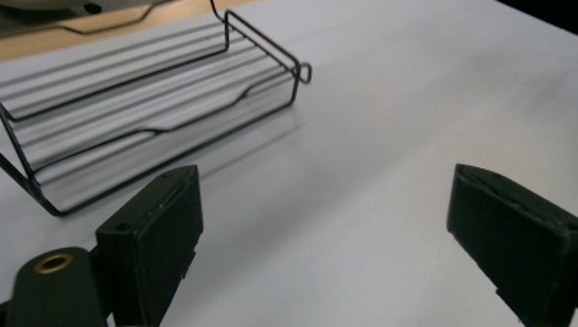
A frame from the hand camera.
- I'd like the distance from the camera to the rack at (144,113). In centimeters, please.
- 26.4cm
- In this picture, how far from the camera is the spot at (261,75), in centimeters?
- 31.6cm
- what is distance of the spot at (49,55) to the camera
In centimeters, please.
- 30.1cm
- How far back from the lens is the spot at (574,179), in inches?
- 10.4in
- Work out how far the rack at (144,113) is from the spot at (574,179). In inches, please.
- 14.6in
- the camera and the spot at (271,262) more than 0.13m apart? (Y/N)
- Y
